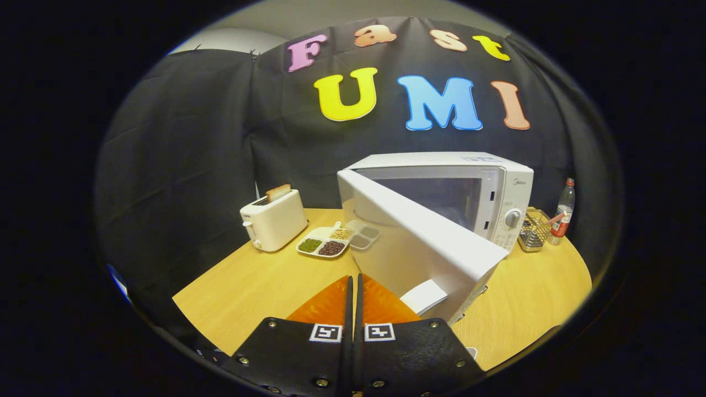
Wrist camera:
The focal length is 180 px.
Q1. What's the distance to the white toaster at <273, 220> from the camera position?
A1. 48.3 centimeters.

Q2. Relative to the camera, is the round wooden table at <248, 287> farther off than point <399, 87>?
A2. No.

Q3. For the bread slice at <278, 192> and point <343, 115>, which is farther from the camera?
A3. Point <343, 115>.

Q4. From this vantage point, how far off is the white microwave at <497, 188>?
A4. 27.6 centimeters.

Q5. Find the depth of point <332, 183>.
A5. 82.5 centimeters.

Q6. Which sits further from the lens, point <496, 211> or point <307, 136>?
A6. Point <307, 136>.

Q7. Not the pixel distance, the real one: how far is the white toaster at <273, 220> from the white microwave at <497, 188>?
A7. 56.5 centimeters.

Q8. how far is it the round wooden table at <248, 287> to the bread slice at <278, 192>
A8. 33.7 centimeters.

